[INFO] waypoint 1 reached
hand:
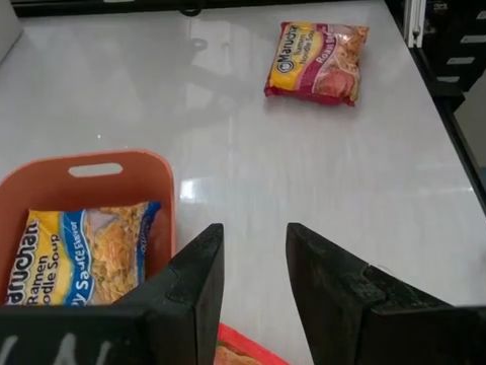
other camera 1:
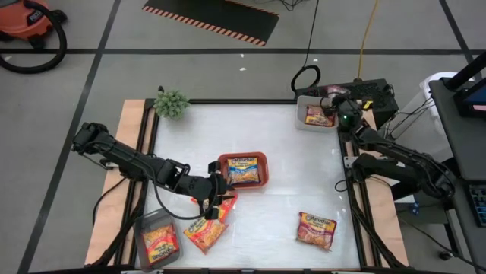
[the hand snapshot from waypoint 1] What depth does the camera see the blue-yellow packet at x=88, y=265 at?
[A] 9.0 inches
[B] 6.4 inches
[A] 9.0 inches
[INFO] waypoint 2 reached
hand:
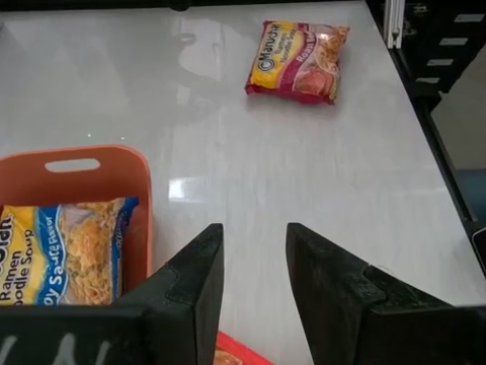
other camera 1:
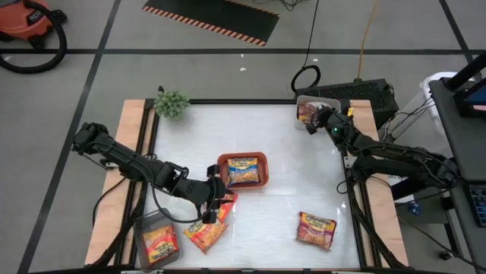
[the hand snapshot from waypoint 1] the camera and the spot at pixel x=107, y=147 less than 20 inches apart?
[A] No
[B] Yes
[B] Yes
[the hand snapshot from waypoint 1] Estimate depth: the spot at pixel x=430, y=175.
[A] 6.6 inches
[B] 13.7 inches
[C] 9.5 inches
[B] 13.7 inches
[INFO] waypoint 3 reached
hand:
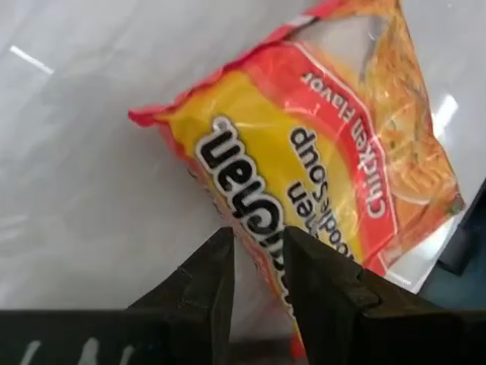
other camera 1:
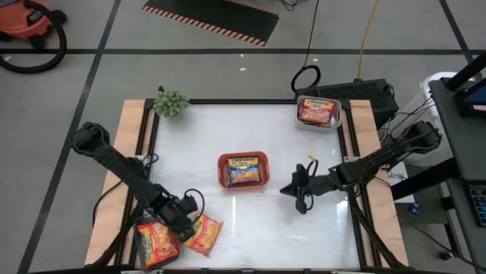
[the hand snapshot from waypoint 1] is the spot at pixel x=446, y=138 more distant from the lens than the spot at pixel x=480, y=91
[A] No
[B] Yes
[A] No
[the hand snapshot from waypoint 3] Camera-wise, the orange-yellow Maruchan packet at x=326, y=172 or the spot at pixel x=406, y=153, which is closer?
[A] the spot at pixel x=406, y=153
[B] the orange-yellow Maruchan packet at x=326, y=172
[B] the orange-yellow Maruchan packet at x=326, y=172
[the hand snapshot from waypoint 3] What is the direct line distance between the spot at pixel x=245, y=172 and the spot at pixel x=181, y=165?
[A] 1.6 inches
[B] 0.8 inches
[A] 1.6 inches
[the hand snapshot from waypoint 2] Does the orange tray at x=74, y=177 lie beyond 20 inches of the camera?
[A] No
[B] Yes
[A] No
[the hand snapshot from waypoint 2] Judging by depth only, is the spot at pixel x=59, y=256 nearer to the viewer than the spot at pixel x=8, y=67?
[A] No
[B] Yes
[B] Yes
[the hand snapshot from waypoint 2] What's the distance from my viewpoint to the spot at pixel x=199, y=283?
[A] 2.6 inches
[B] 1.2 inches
[A] 2.6 inches
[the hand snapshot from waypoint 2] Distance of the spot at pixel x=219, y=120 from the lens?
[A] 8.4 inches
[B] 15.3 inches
[B] 15.3 inches
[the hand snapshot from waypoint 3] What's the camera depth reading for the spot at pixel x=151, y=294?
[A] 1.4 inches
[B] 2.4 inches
[B] 2.4 inches
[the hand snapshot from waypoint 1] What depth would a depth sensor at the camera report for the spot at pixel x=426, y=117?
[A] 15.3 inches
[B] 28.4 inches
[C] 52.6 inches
[A] 15.3 inches
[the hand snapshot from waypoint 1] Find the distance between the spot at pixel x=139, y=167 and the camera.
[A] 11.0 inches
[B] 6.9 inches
[A] 11.0 inches
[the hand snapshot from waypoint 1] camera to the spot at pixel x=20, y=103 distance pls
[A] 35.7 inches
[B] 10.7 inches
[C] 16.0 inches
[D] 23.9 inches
[C] 16.0 inches
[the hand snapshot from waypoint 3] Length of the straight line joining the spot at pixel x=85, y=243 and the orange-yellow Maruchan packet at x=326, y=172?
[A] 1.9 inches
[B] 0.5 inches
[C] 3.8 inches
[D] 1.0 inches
[C] 3.8 inches
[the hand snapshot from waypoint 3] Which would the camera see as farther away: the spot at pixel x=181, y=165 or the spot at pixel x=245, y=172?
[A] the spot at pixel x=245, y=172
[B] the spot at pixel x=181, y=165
[B] the spot at pixel x=181, y=165
